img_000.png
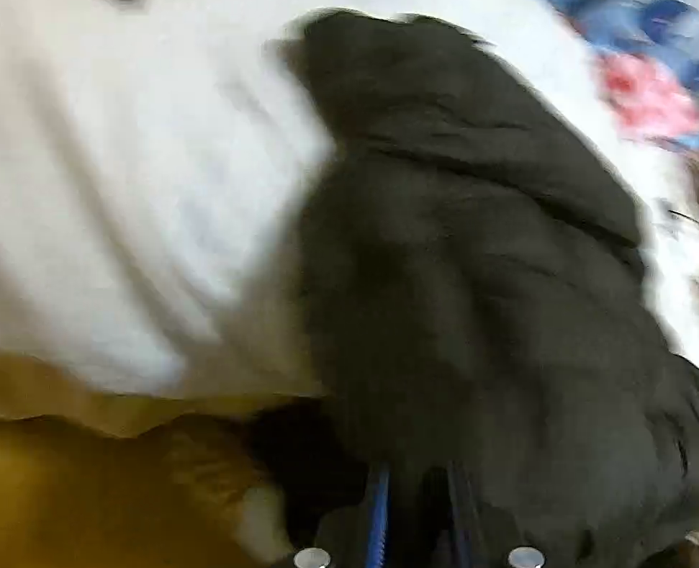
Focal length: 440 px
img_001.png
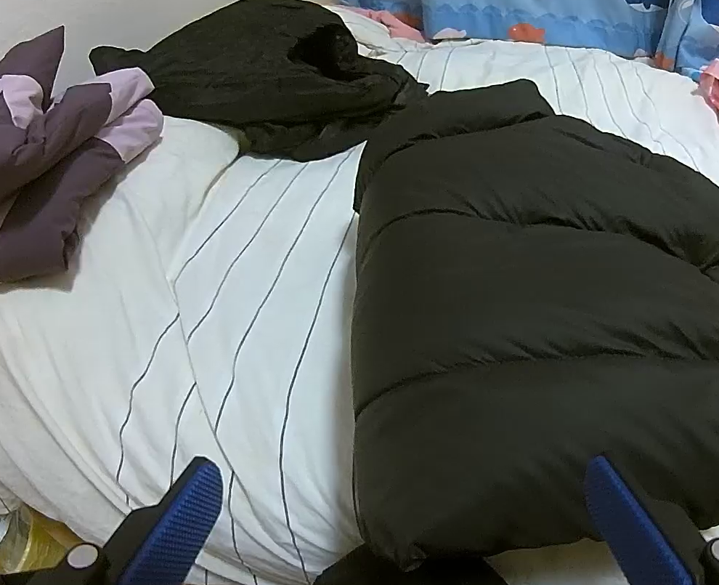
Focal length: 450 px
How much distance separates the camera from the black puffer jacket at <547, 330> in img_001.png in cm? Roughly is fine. Roughly 17 cm.
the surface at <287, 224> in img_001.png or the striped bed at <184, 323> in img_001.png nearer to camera That would be the striped bed at <184, 323> in img_001.png.
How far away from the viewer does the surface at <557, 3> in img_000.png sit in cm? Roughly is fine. Roughly 109 cm.
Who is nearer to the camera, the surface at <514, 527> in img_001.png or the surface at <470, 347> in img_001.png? The nearer one is the surface at <514, 527> in img_001.png.
